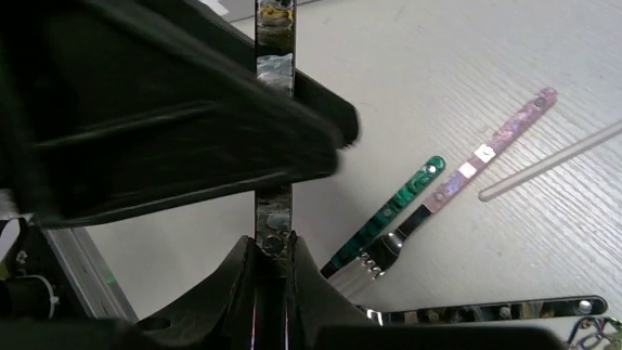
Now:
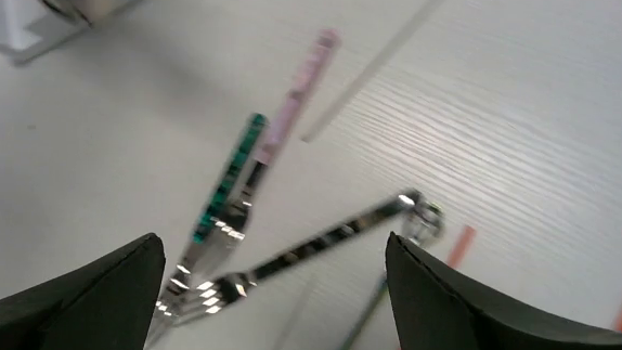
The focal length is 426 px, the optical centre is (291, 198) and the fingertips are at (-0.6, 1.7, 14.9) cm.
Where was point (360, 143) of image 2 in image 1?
[546, 223]
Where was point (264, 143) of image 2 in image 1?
[437, 190]
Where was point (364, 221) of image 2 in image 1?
[528, 310]
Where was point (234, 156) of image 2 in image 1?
[401, 193]
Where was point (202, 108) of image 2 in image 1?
[377, 130]
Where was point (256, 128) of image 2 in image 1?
[432, 172]
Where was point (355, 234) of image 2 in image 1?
[514, 320]
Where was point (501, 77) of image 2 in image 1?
out of view
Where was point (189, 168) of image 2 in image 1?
[346, 187]
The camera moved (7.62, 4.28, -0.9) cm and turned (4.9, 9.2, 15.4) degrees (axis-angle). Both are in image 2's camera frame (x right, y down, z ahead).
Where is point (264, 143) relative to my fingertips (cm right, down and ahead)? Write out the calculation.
Match in image 1: (437, 190)
Lens distortion: small
Without the rotation = (437, 190) rotated by (-4.9, -9.2, -15.4) degrees = (362, 198)
Shift in x = 362 - 264 = 98 px
Pixels from centre = 362 - 291 = 71 px
Depth = (focal length · move right - pixels from centre · move ahead) / shift = (426 · 7.62 - 71 · (-0.9)) / 98 = (3246.12 - (-63.9)) / 98 = 3310.02 / 98 = 33.8 cm
Right of the camera = (x - centre x) · depth / focal length = (264 - 291) · 33.8 / 426 = -2.1 cm
Down from the camera = (y - centre y) · depth / focal length = (143 - 198) · 33.8 / 426 = -4.4 cm
Offset = (right, down, depth) - fingertips = (-2.1, -4.4, 33.8) - (-0.6, 1.7, 14.9) = (-1.5, -6.1, 18.9) cm
Is that point where the fingertips would close? no
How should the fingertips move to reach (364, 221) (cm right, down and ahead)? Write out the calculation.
Match in image 1: (528, 310)
Lens distortion: small
Without the rotation = (528, 310) rotated by (-4.9, -9.2, -15.4) degrees = (473, 284)
Shift in x = 473 - 364 = 109 px
Pixels from centre = 473 - 291 = 182 px
Depth = (focal length · move right - pixels from centre · move ahead) / shift = (426 · 7.62 - 182 · (-0.9)) / 109 = (3246.12 - (-163.8)) / 109 = 3409.92 / 109 = 31.3 cm
Right of the camera = (x - centre x) · depth / focal length = (364 - 291) · 31.3 / 426 = 5.4 cm
Down from the camera = (y - centre y) · depth / focal length = (221 - 198) · 31.3 / 426 = 1.7 cm
Offset = (right, down, depth) - fingertips = (5.4, 1.7, 31.3) - (-0.6, 1.7, 14.9) = (6.0, 0.0, 16.4) cm
Is that point where the fingertips would close? no
